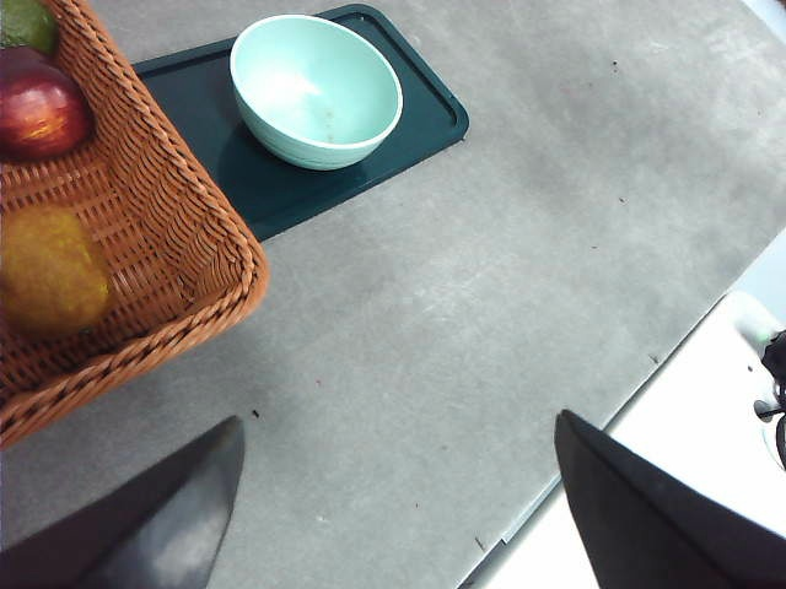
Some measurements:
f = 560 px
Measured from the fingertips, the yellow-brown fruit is 236 mm away.
